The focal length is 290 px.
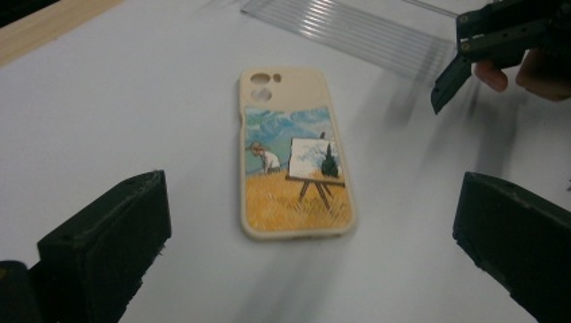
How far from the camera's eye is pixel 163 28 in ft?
1.05

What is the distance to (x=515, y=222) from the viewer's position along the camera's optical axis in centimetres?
6.8

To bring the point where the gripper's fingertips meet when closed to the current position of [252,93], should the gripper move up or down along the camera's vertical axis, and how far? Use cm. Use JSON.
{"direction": "up", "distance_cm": 6.9}

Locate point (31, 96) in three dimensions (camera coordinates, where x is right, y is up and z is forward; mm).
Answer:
(-221, 57, 252)

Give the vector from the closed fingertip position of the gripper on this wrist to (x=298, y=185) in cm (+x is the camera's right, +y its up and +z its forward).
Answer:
(-0.1, -0.9, 9.7)

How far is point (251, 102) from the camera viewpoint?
0.26 metres

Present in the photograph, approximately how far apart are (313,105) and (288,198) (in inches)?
3.74

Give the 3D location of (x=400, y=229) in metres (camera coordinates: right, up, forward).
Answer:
(0.084, -0.049, 0.212)

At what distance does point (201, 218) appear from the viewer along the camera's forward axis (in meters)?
0.20

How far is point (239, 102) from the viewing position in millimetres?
268

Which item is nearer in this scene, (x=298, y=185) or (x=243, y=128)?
(x=298, y=185)

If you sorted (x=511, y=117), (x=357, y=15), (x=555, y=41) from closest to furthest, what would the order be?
(x=555, y=41), (x=511, y=117), (x=357, y=15)

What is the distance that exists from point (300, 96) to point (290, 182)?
0.299ft

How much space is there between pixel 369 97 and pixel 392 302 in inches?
7.21

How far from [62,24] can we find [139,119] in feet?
0.66

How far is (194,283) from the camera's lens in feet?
0.59

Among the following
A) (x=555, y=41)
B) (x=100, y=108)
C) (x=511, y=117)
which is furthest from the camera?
(x=511, y=117)

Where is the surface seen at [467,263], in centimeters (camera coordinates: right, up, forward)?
(12.7, -7.1, 20.2)

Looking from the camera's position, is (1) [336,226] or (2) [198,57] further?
(2) [198,57]

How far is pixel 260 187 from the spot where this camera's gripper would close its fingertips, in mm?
98

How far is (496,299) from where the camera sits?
0.625ft

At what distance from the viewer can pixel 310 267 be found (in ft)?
0.63

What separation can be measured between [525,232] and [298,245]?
0.485 ft

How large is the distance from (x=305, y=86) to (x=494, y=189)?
21.6cm

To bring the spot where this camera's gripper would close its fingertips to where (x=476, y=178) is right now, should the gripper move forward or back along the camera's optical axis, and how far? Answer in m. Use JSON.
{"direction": "back", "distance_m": 0.036}

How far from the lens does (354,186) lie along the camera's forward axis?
0.750ft

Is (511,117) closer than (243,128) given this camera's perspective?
No
